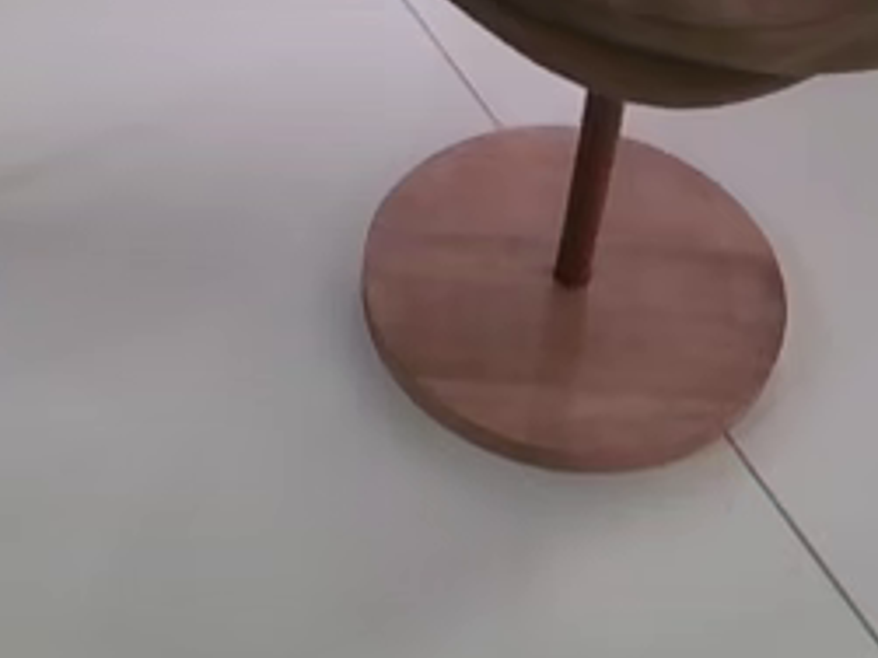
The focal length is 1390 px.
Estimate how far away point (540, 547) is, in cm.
39.3
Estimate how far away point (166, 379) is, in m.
0.432
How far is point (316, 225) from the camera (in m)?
0.476
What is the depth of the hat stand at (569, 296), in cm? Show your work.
Actual span ≈ 13.2 cm
Edge pixels: (420, 170), (727, 430)
Apparent span = √((727 - 420)² + (430 - 170)²) = 402 px
Depth = focal length · actual span / apparent span = 1390 · 13.2 / 402 = 45.6 cm
